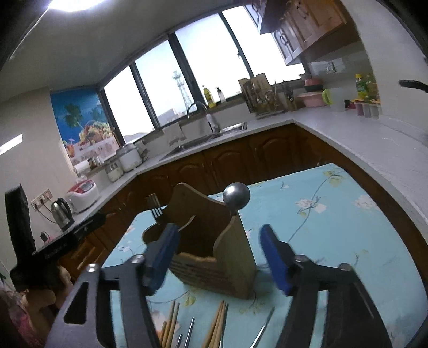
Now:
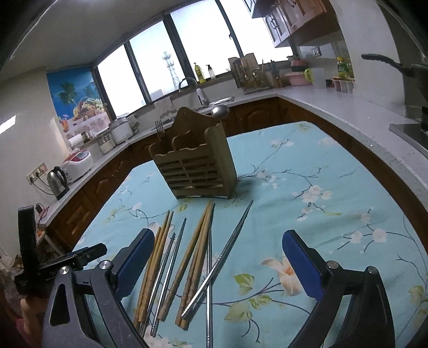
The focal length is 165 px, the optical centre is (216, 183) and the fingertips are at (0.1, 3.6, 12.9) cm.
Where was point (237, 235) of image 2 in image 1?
out of view
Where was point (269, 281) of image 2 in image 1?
out of view
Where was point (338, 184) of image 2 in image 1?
[379, 278]
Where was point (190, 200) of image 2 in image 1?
[199, 292]
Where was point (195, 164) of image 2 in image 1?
[203, 271]
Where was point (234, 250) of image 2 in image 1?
out of view
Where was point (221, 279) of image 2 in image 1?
out of view
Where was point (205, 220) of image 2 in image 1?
[217, 329]
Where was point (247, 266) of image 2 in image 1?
out of view
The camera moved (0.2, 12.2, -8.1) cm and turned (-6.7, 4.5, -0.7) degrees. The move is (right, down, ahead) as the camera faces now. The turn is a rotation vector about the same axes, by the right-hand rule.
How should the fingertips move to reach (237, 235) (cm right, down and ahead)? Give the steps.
Same point in image 1: out of view, so can't triangulate
Depth by eye: about 22.4 cm
Right of the camera: about 3.0 cm
Down from the camera: about 7.4 cm
Offset = (right, down, depth) - fingertips = (3.0, 7.4, 22.4) - (0.1, 3.6, 12.9) = (2.9, 3.8, 9.5) cm
Would closing now pinch that exact spot? no
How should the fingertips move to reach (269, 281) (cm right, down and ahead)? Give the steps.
Same point in image 1: out of view, so can't triangulate
Depth by eye: about 15.3 cm
Right of the camera: about 5.9 cm
Down from the camera: about 10.9 cm
Offset = (right, down, depth) - fingertips = (5.9, 10.9, 15.3) - (0.1, 3.6, 12.9) = (5.8, 7.3, 2.4) cm
Would closing now pinch that exact spot? no
